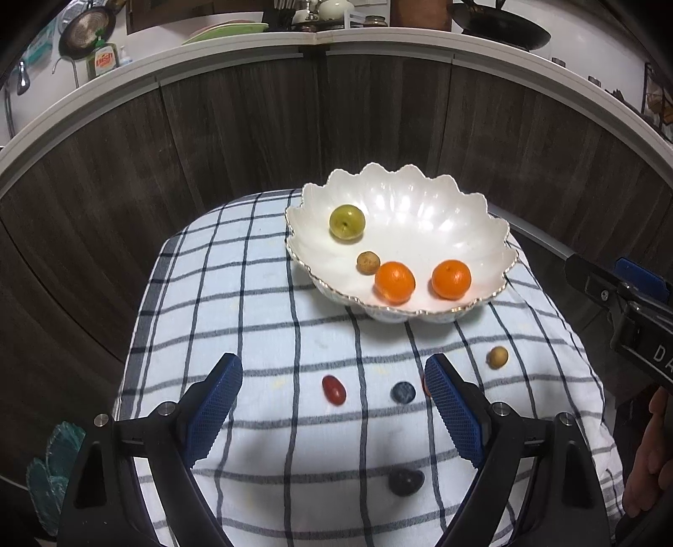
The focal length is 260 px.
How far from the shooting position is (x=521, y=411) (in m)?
0.187

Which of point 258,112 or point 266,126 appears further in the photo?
point 266,126

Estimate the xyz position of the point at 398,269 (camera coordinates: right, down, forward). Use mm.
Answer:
(66, -16, 258)

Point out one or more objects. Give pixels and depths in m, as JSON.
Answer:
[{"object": "green fruit", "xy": [346, 222], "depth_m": 0.323}, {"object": "tan fruit", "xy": [497, 358], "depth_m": 0.216}, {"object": "checked cloth", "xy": [236, 303], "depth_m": 0.292}, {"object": "small brown fruit", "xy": [368, 262], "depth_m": 0.301}, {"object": "blueberry", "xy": [403, 392], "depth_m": 0.208}, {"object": "red grape tomato", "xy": [333, 389], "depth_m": 0.213}]

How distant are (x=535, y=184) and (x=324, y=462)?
623 mm

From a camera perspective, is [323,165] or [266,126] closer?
[266,126]

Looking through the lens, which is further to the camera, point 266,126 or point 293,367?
point 266,126

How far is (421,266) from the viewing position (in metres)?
0.317

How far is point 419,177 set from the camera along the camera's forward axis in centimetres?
36.8

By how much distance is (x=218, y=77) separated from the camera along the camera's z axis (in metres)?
0.375

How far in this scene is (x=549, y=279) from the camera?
1.634 ft

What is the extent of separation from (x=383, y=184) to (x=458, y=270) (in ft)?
0.650

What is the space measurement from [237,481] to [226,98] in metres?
0.654

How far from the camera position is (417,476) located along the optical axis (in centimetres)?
15.1

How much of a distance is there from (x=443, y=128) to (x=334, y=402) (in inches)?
23.18

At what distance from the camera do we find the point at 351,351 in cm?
25.3

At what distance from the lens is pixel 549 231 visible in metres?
0.440

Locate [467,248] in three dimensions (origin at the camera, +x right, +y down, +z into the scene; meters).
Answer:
(0.189, -0.053, 0.326)
